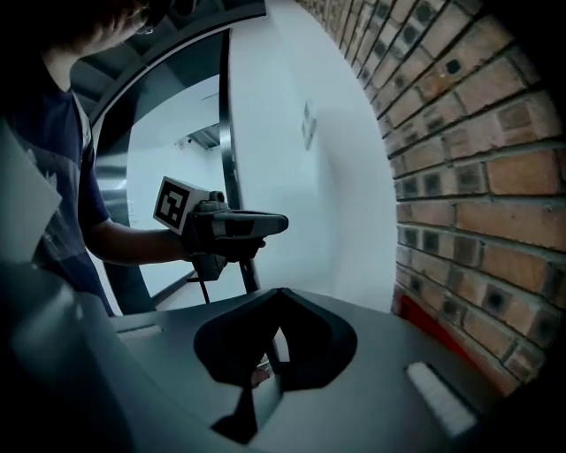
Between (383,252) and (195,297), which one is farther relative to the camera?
(195,297)

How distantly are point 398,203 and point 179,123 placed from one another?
8.609 feet

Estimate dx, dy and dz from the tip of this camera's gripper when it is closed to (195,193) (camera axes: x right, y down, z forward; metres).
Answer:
(-0.102, -0.089, 0.043)

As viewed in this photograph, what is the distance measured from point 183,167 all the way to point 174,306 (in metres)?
2.658

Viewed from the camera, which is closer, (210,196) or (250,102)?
(210,196)

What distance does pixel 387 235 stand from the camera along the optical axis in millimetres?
328

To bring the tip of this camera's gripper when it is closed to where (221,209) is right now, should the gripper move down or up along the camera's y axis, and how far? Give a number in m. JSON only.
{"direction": "up", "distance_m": 0.074}

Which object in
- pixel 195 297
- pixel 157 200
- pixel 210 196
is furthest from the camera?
pixel 195 297

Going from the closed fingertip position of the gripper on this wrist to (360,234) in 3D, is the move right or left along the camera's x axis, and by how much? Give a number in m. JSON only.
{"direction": "right", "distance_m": 0.229}

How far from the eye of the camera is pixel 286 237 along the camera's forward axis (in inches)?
20.60

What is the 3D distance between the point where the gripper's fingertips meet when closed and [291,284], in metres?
0.482

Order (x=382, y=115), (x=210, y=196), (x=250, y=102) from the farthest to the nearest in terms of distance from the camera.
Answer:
1. (x=250, y=102)
2. (x=382, y=115)
3. (x=210, y=196)

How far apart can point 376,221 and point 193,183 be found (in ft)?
11.357

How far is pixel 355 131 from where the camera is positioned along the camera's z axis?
316 mm

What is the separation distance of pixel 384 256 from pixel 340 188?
0.793ft

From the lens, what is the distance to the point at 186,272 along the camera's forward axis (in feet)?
7.309

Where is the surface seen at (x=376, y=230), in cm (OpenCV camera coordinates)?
(26.7, 2.4, 33.6)

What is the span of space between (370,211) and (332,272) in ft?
0.811

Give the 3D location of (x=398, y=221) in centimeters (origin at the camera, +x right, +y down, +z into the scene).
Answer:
(32.6, -0.1, 30.8)

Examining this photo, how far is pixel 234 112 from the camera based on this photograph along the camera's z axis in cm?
49.7

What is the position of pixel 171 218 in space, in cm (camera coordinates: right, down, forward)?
(-14.5, -0.5, 14.7)

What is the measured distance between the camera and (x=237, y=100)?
486mm

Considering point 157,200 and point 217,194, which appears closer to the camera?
point 157,200

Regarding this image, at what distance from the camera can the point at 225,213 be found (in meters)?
0.174

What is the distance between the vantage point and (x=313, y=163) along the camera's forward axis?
1.543 ft

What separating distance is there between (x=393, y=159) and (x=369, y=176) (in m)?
0.084

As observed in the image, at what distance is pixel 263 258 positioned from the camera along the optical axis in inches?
21.57
